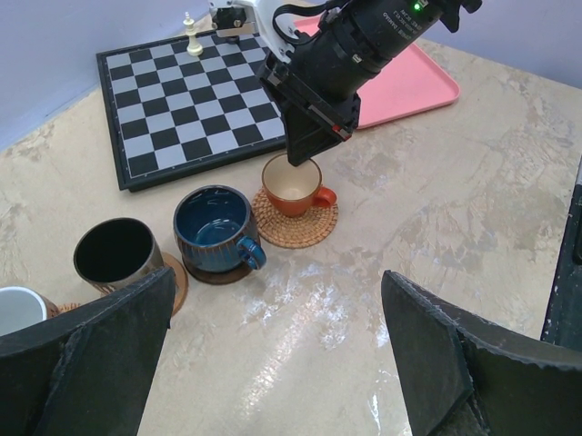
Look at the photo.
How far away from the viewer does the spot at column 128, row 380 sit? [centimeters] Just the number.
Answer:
10.6
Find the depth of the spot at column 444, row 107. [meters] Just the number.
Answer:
0.559
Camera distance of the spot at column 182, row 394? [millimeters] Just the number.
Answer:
326
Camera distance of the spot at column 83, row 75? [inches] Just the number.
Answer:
23.1
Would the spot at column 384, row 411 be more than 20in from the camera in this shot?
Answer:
no
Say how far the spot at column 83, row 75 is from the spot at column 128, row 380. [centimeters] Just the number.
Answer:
64.1
